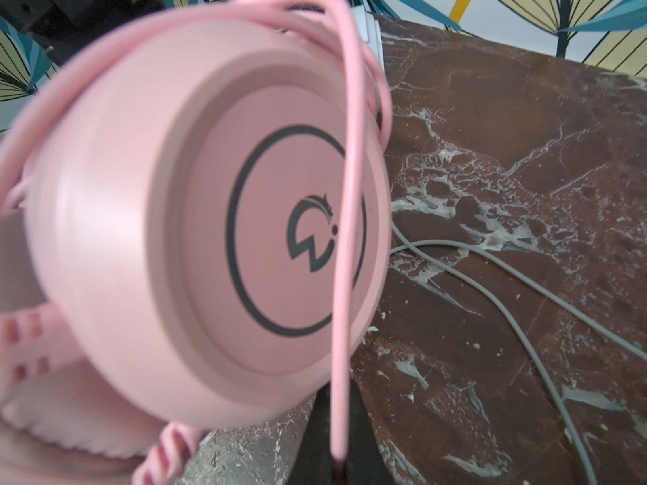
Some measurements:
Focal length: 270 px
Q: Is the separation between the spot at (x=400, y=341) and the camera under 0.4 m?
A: Yep
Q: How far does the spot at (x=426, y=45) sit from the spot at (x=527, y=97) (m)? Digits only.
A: 0.158
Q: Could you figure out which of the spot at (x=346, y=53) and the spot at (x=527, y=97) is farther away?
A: spot at (x=527, y=97)
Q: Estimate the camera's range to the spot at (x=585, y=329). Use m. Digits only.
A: 0.189
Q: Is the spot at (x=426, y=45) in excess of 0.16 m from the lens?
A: Yep
